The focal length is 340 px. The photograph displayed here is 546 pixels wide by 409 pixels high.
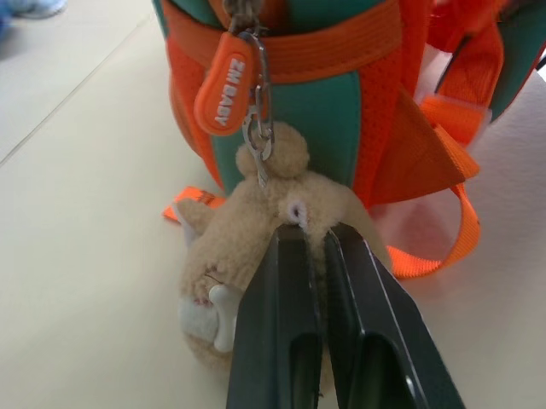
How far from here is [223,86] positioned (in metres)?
0.076

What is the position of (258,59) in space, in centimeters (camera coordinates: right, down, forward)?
(-0.3, -3.4, 7.8)

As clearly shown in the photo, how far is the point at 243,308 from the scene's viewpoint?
6.8 centimetres

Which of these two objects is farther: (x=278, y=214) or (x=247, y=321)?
(x=278, y=214)

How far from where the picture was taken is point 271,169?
0.096 metres

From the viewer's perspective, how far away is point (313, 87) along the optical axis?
9.0 centimetres

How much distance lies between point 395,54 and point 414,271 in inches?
3.78

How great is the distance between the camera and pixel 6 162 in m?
0.254

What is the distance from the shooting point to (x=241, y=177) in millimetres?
117

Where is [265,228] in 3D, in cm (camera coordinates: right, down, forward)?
(-0.2, 0.6, 9.2)

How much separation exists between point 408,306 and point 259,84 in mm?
60

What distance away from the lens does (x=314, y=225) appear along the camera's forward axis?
0.087 meters

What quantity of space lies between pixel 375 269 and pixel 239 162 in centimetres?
5.2

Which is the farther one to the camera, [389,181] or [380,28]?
[389,181]

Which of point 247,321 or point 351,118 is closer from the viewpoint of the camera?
point 247,321

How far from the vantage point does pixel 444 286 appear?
0.151 meters

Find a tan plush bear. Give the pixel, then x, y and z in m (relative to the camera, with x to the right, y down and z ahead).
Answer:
(248, 248), at (-0.007, 0.012, 0.091)

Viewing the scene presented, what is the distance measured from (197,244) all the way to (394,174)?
0.251 feet
